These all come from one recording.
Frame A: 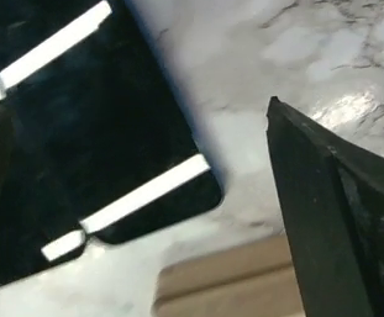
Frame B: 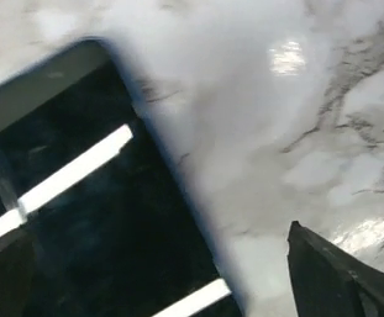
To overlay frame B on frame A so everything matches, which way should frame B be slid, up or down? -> up
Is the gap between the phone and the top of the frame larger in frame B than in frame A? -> yes
